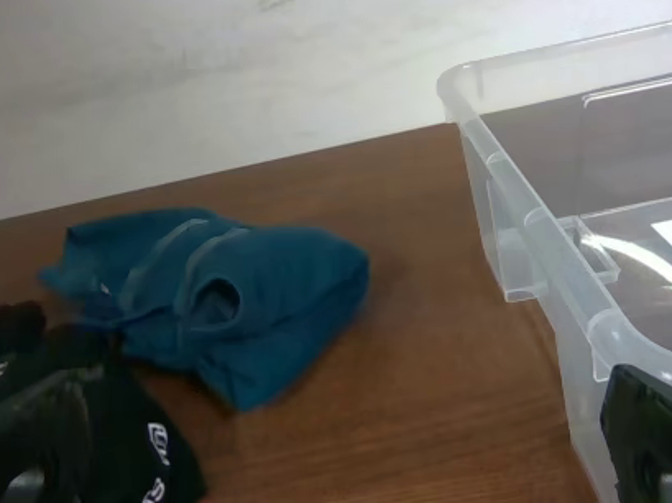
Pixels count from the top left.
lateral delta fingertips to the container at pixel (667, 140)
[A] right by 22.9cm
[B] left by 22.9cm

A

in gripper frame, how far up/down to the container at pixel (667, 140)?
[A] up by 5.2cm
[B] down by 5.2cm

B

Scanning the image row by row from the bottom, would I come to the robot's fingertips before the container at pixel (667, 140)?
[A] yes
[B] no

A

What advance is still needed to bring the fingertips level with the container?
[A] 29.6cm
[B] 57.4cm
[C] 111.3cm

A

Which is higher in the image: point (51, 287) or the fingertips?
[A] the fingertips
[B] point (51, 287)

B

